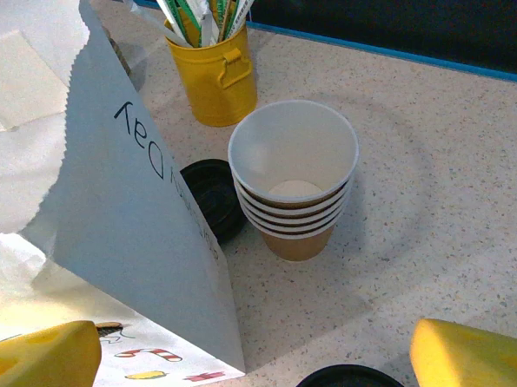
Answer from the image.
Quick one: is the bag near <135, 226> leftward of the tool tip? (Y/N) Y
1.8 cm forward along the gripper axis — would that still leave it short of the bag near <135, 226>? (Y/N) Y
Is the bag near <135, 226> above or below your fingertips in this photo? above
